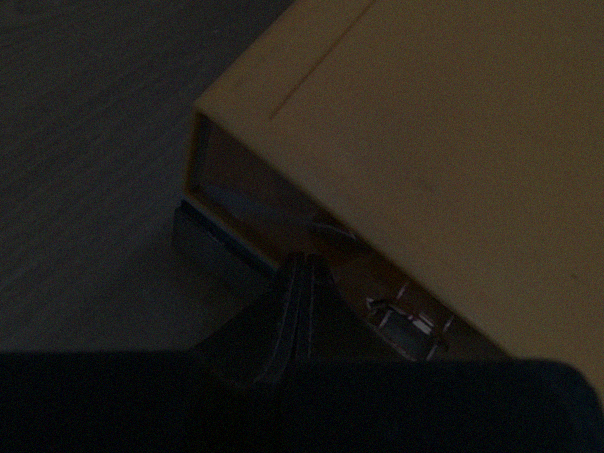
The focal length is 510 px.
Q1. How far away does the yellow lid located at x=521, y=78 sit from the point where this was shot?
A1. Around 144 mm

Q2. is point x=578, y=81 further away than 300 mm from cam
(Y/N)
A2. N

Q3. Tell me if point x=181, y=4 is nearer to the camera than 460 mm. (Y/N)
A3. Y

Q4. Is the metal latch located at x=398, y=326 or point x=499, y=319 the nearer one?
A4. Point x=499, y=319

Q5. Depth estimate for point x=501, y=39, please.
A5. Around 145 mm

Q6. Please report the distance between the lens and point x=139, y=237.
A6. Around 247 mm

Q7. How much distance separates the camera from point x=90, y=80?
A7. Around 257 mm

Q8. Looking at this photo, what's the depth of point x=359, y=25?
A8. Around 131 mm

